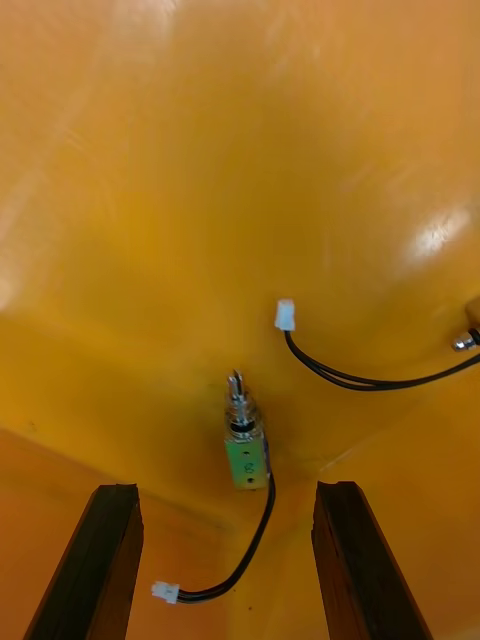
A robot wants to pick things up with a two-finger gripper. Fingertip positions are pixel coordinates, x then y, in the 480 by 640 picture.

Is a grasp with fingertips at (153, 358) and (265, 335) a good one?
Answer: No

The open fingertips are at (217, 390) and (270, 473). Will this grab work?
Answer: No

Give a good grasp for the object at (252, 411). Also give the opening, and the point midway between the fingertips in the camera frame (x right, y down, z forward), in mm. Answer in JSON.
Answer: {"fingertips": [[195, 431], [293, 417]], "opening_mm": 37, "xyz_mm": [5, 43, 148]}

